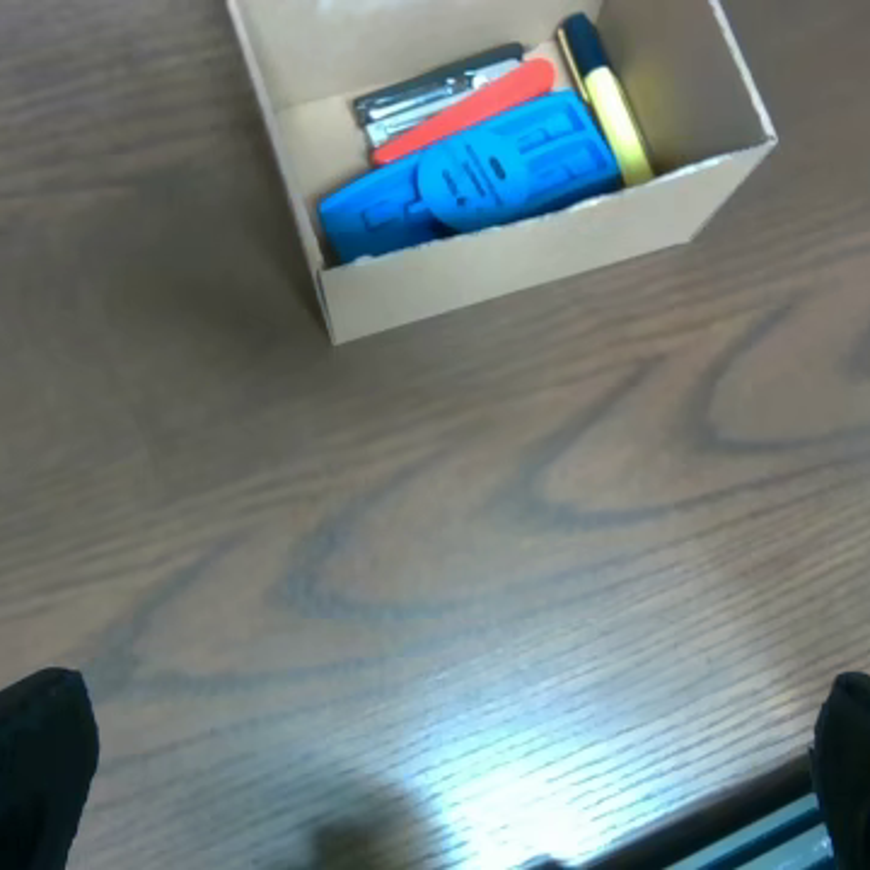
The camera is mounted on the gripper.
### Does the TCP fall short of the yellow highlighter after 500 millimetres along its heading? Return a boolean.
false

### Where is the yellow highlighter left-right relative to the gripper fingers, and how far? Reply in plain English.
Just about 74 millimetres to the right.

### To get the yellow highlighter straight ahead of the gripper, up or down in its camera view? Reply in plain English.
The answer is up.

